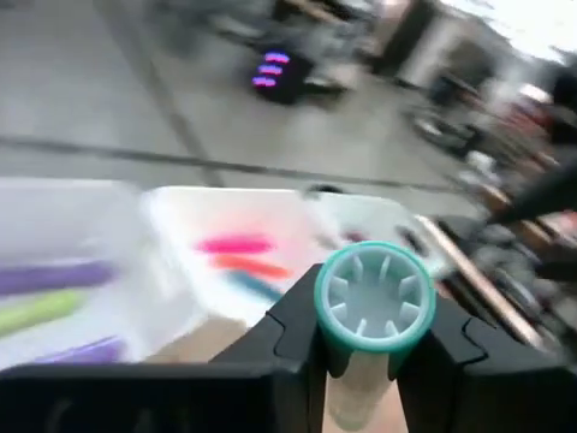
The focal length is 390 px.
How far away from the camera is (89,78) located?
7.413 feet

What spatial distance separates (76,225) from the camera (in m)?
0.32

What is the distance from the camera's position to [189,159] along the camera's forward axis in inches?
85.30

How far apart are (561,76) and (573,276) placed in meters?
0.12

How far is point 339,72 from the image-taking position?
406.6 centimetres

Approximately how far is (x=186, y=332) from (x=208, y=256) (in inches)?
6.76

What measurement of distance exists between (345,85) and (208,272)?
403.4 cm

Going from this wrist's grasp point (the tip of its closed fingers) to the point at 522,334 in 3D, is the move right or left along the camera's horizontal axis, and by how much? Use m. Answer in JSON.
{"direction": "right", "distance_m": 0.393}

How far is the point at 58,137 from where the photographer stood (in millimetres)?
1775

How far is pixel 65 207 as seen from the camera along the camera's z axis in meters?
0.30

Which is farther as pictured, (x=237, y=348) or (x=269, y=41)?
(x=269, y=41)

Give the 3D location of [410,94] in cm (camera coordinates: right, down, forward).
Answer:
(153.4, -153.1, 476.2)

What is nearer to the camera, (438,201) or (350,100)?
(438,201)

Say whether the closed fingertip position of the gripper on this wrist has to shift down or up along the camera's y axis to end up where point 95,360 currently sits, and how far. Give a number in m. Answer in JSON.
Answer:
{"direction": "down", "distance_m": 0.077}

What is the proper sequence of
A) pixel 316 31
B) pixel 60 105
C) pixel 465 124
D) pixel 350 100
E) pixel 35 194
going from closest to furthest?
pixel 35 194 → pixel 60 105 → pixel 316 31 → pixel 465 124 → pixel 350 100

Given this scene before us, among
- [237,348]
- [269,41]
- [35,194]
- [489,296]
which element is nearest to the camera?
[237,348]

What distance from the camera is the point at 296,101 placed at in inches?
135.51

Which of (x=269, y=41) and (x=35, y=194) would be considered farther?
(x=269, y=41)

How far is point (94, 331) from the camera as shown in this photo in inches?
11.87

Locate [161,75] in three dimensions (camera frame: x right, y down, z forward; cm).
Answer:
(-85.9, -96.8, 275.9)

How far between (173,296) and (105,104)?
2.16 metres

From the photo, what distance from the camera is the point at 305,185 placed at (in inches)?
102.93

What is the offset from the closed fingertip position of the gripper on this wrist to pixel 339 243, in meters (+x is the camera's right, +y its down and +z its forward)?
(0.037, 0.010, 0.321)

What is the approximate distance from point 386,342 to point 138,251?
284mm

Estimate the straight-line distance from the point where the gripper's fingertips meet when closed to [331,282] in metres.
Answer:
0.04

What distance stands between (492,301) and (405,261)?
723mm

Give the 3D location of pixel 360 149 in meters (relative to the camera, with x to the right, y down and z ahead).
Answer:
(0.698, -0.645, 3.726)
